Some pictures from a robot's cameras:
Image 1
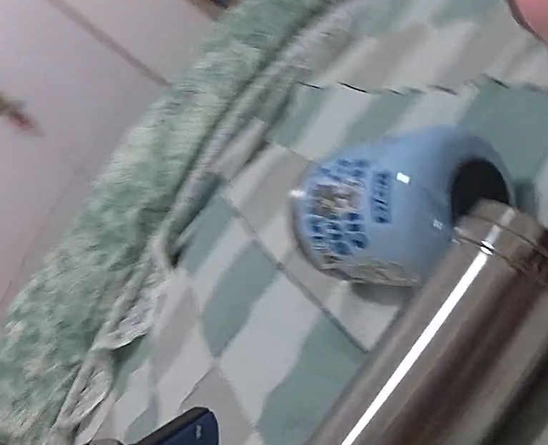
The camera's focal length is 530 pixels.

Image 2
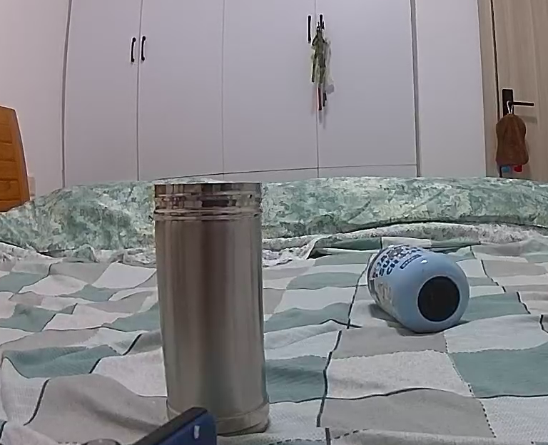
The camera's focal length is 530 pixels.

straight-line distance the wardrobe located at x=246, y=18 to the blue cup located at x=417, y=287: 2137 millimeters
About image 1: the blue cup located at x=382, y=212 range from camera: 241 millimeters
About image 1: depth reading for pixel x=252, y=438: 330 millimeters
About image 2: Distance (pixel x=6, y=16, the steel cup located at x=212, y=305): 2307 millimeters
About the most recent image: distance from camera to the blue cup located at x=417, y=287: 497 millimeters
